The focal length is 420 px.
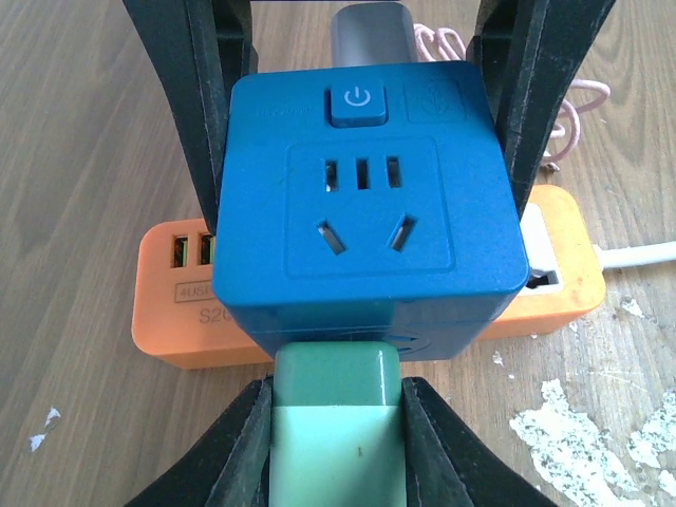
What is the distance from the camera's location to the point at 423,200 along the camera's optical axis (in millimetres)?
82

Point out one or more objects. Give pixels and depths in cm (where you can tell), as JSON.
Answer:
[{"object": "dark adapter", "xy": [370, 32], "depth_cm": 12.2}, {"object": "blue cube socket", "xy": [364, 217], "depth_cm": 8.1}, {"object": "orange power strip", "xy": [185, 306], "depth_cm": 13.9}, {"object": "pink cable", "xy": [578, 129]}]

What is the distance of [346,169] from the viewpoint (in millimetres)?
86

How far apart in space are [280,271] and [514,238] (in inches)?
1.73

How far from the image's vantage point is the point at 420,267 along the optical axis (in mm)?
75

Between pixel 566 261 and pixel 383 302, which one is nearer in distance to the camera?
pixel 383 302

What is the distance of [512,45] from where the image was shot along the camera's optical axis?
0.08 metres

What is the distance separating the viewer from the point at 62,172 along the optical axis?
0.20m

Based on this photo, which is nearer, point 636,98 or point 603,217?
point 603,217

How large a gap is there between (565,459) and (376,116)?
0.14 meters

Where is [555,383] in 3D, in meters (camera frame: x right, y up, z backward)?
(0.081, -0.047, -0.153)

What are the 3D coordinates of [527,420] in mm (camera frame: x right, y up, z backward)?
(69, -59, -148)

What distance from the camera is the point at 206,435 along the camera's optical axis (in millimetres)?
67

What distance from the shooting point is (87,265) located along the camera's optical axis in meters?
0.18

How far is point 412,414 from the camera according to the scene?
0.251 feet

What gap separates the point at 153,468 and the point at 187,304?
62 mm

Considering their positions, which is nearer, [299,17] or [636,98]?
[636,98]

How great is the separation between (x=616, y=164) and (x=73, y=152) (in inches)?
10.35
